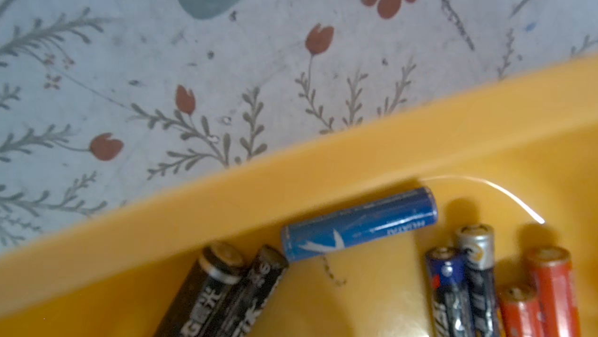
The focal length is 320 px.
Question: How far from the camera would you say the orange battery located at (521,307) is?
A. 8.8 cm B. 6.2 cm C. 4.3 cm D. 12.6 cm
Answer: A. 8.8 cm

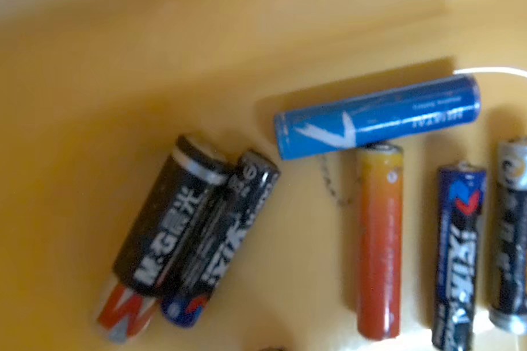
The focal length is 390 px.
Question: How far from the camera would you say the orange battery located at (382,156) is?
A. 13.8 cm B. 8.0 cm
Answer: B. 8.0 cm

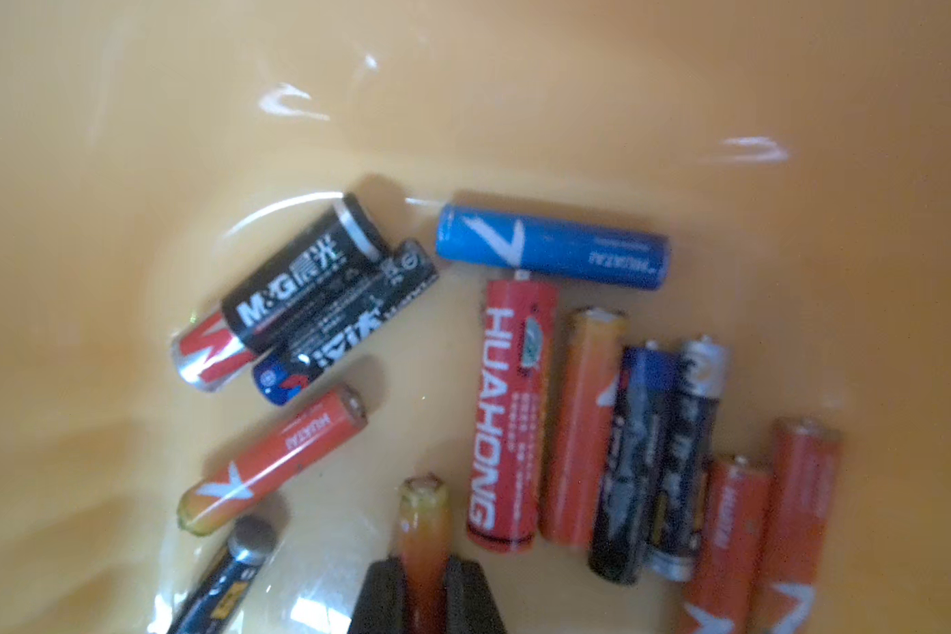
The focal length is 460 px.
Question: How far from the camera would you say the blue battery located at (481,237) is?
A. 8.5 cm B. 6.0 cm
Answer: A. 8.5 cm

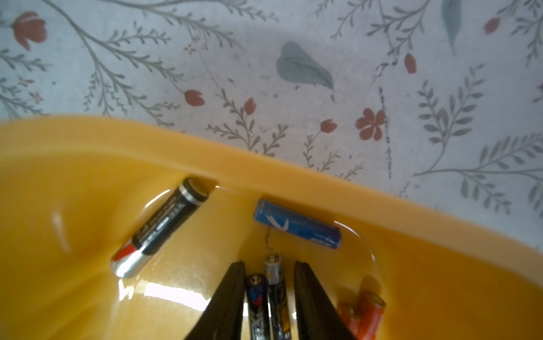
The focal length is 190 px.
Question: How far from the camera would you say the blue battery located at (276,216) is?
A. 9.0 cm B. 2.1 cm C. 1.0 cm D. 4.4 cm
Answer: A. 9.0 cm

